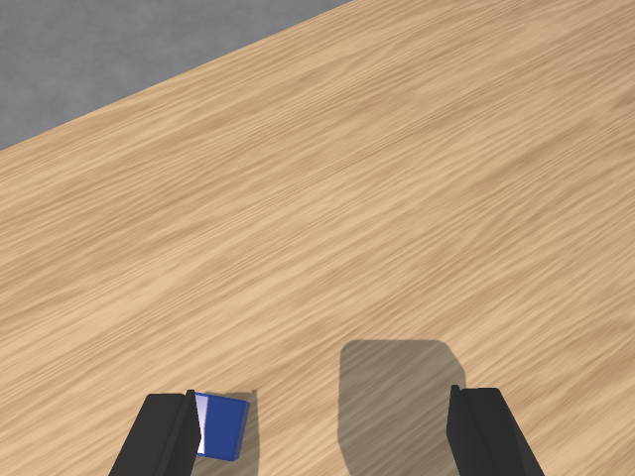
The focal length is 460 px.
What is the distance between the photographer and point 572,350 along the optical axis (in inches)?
7.61

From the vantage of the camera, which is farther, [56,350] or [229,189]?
[229,189]

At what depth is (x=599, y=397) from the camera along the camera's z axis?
18.7 cm

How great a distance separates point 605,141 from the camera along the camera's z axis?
235mm

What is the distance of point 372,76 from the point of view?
0.24 meters

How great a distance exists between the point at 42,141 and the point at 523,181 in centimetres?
23.1

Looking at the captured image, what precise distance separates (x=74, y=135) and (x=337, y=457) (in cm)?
18.7

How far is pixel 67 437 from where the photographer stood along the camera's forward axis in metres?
0.17

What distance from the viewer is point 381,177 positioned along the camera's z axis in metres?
0.22

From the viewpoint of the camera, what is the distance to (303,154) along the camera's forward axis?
223 mm

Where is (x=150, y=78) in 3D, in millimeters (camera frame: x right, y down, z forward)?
(-422, -402, 1164)

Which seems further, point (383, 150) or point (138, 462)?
point (383, 150)

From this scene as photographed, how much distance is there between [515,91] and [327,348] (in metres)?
0.17

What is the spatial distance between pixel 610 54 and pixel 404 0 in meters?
0.12

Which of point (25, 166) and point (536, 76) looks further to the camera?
point (536, 76)

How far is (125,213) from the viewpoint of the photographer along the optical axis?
0.21m

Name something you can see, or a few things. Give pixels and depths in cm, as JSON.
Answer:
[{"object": "cube", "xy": [221, 425], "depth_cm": 15.7}]

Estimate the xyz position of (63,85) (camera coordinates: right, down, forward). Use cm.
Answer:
(-63.1, -37.8, 114.3)
